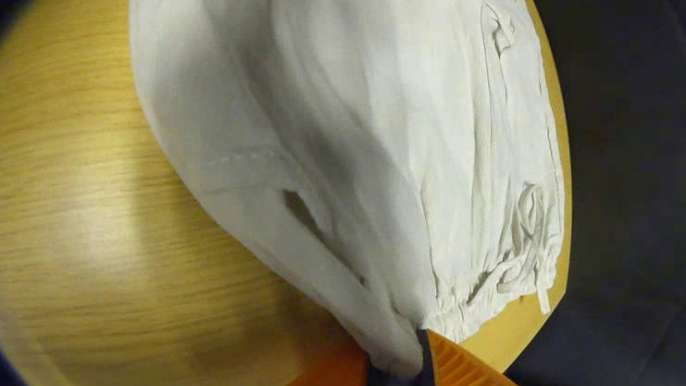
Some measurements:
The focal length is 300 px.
foreground pick, the trousers at (355, 101) vs the drawstring waistband at (514, 258): The trousers
farther-by the spot at (426, 93) vs the spot at (243, 298): 5 centimetres
the spot at (261, 212) camera depth: 9 centimetres
range to the spot at (526, 234): 19 centimetres
camera-nearest of the spot at (263, 301) and the spot at (570, 136): The spot at (263, 301)
